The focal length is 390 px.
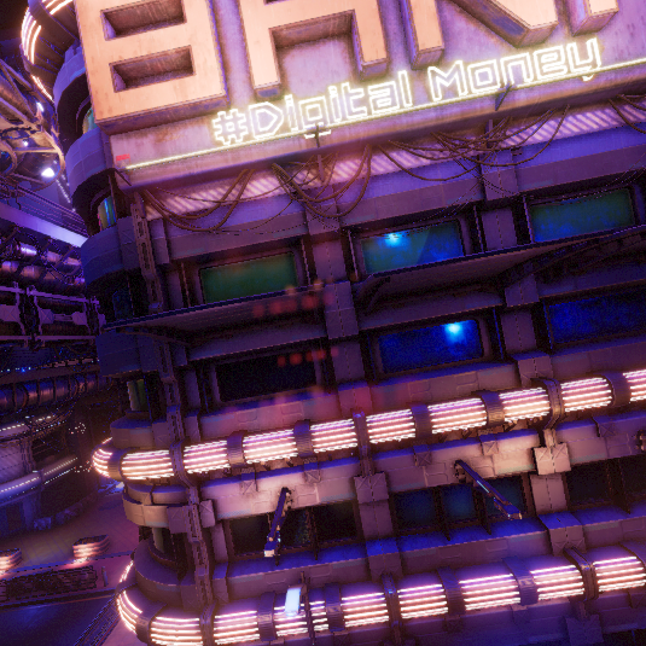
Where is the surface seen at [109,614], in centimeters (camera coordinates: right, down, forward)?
(-1088, 1479, 1858)

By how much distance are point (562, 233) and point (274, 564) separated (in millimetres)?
12916

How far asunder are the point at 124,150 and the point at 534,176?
11.2 metres

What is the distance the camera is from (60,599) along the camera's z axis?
66.7 ft

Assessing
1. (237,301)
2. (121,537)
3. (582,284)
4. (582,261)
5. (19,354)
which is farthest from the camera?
(19,354)

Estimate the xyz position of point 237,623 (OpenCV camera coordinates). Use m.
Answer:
(-2.32, 8.07, 10.00)

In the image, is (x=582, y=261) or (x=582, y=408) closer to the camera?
(x=582, y=261)

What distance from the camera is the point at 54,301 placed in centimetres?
1991

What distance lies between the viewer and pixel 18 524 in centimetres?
3027

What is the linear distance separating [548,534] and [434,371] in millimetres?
5353

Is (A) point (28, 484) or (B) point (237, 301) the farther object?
(A) point (28, 484)

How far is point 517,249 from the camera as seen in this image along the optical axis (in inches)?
264

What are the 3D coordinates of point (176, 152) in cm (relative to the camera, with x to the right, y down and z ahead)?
(-390, -450, 1018)

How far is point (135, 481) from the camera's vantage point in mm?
10777

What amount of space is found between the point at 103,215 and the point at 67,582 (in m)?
21.4

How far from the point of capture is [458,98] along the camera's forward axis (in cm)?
969

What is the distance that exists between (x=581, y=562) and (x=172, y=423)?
37.4 ft

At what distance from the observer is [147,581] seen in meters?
11.4

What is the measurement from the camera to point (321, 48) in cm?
1029

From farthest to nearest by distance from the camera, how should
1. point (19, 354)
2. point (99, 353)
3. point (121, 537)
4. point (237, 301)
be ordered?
point (19, 354) → point (121, 537) → point (99, 353) → point (237, 301)

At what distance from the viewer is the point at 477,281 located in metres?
11.0

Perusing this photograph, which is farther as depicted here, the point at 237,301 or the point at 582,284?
the point at 582,284

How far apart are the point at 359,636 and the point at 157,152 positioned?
47.6ft
